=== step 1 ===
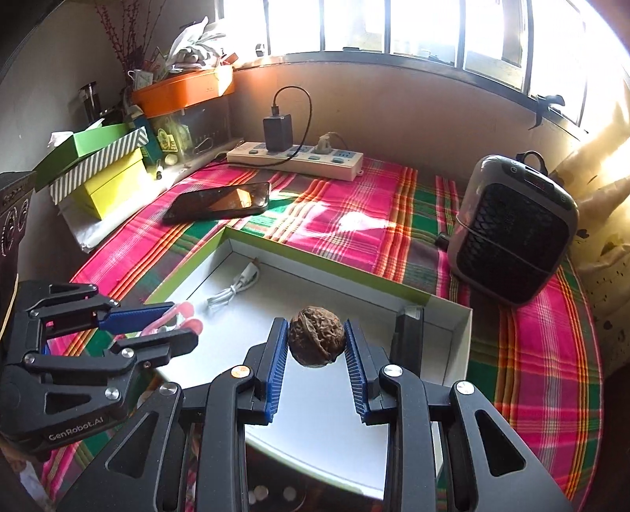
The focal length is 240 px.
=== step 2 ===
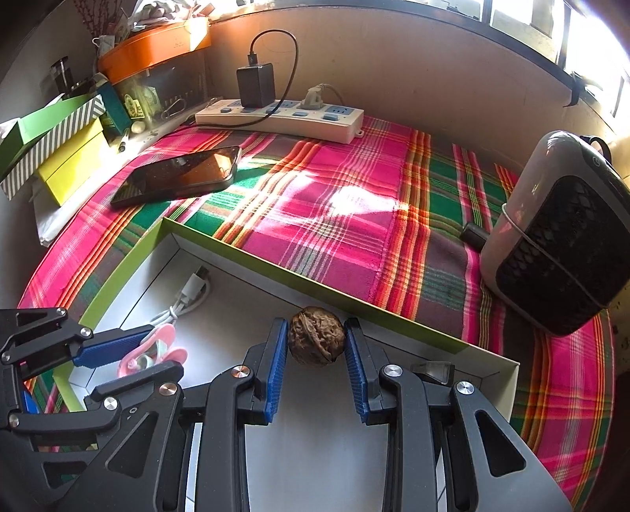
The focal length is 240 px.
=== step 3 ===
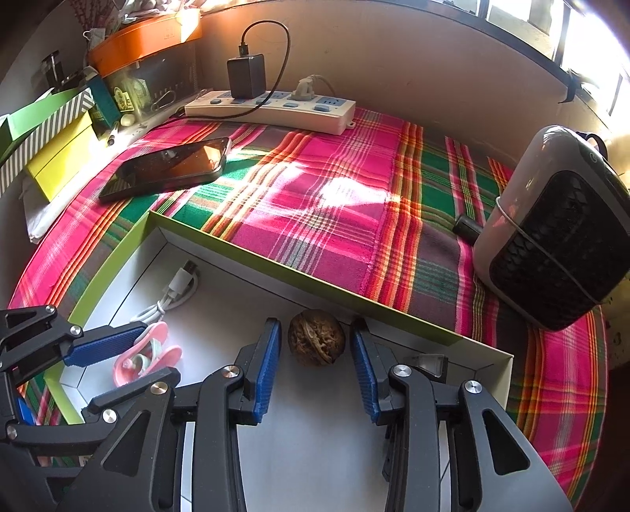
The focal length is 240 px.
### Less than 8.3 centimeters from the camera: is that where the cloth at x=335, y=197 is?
nope

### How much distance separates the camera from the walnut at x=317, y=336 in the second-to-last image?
The estimated depth of the walnut at x=317, y=336 in the second-to-last image from the camera is 10.5 centimeters.

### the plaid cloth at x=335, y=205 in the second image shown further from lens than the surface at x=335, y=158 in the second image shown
nope

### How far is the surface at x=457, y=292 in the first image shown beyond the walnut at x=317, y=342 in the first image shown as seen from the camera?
Along the optical axis, the surface at x=457, y=292 in the first image shown lies beyond the walnut at x=317, y=342 in the first image shown by 10.8 centimeters.

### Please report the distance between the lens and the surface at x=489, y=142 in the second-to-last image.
The distance between the lens and the surface at x=489, y=142 in the second-to-last image is 27.4 centimeters.

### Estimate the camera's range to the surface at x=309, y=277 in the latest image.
The depth at the surface at x=309, y=277 in the latest image is 11.1 centimeters.

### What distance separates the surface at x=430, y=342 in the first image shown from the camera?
The depth at the surface at x=430, y=342 in the first image shown is 17.5 centimeters.

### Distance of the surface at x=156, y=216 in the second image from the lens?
Looking through the camera, the surface at x=156, y=216 in the second image is about 19.6 centimeters away.

